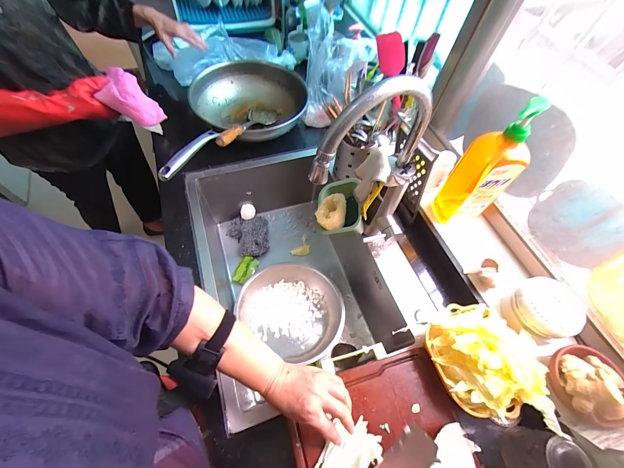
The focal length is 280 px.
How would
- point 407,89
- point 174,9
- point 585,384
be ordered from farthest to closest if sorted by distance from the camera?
point 174,9, point 585,384, point 407,89

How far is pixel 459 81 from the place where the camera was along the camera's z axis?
0.650 meters

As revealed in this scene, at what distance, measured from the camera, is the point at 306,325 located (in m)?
0.760

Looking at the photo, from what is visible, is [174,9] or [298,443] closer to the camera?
[298,443]

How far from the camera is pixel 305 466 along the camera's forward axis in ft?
1.406

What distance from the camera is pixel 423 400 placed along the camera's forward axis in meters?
0.487

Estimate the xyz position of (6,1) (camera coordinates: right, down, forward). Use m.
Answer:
(-0.639, -0.485, 0.590)

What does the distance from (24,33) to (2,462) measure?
0.894 meters

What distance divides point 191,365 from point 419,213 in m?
0.549

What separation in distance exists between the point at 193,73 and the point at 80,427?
928 millimetres

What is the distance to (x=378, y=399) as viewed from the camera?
19.09 inches

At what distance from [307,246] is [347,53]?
21.19 inches

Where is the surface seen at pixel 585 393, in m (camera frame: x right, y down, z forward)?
(0.399, 0.233, 0.416)

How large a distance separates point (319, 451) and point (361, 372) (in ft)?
0.441

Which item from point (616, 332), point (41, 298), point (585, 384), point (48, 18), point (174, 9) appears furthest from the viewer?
point (174, 9)

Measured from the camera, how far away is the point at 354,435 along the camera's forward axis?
44.0cm

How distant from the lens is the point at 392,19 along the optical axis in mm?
1137

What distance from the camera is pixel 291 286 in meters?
0.814

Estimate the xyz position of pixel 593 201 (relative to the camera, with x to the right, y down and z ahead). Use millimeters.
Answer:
(465, -53, 471)

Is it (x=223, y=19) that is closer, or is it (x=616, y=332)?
(x=616, y=332)

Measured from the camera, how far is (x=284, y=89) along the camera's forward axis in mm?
881

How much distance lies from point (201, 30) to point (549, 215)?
3.816ft
